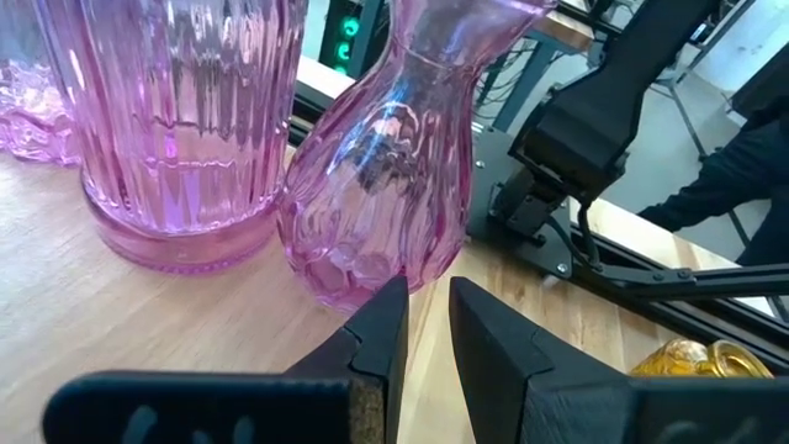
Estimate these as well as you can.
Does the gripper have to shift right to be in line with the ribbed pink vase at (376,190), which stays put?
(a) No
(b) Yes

a

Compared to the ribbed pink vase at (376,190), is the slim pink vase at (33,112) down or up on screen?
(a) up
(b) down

a

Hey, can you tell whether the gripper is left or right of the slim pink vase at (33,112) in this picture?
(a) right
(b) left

a

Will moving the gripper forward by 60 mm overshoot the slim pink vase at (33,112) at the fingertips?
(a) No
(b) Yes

b

